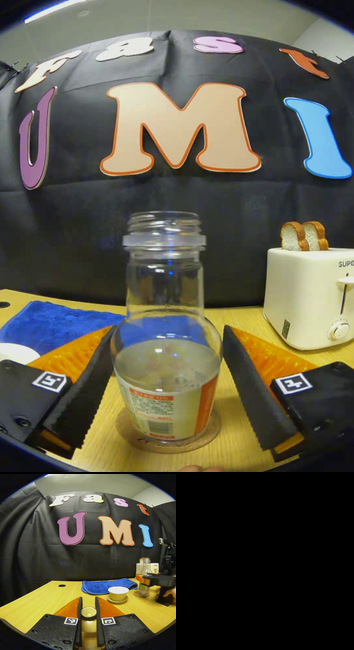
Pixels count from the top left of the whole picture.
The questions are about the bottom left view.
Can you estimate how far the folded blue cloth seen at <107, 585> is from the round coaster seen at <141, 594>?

19.5 cm

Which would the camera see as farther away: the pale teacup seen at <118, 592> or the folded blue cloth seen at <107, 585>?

the folded blue cloth

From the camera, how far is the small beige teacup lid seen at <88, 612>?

10.2 cm

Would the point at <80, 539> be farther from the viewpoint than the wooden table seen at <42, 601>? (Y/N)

Y

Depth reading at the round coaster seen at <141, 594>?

27.6 cm

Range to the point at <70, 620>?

6.3 cm

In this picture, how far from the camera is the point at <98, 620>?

7.0 cm

